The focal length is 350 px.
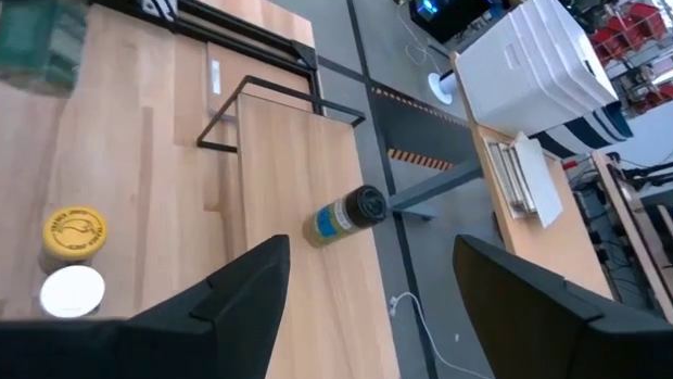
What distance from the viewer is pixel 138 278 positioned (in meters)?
0.438

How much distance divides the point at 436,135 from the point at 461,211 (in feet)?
1.912

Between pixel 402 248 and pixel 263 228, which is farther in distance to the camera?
pixel 402 248

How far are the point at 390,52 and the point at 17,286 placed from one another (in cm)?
258.4

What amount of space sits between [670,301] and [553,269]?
5.936ft

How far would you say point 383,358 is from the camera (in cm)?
44.5

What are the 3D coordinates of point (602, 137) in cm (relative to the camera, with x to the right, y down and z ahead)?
(102.9, -20.1, 133.7)

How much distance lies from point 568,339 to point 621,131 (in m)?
1.671

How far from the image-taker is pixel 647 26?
3.915 meters

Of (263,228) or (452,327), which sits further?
(452,327)

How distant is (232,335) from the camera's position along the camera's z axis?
0.203 feet

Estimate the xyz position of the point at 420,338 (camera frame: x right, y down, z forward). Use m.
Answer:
(0.415, 0.731, 1.727)

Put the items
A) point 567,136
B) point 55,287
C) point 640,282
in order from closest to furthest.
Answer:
point 55,287 → point 567,136 → point 640,282

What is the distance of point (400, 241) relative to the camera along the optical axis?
6.205 feet

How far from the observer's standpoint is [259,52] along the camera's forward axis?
687 millimetres

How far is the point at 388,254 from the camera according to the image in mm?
1797

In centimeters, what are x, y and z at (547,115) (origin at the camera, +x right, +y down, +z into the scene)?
(69.1, -24.2, 113.7)

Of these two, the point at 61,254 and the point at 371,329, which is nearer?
the point at 61,254

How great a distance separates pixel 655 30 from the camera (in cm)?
388.0

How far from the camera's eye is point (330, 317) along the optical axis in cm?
41.8

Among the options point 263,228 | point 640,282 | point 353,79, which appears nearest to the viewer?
point 263,228

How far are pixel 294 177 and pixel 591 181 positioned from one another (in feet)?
9.976

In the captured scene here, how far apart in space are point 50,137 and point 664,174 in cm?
364.3
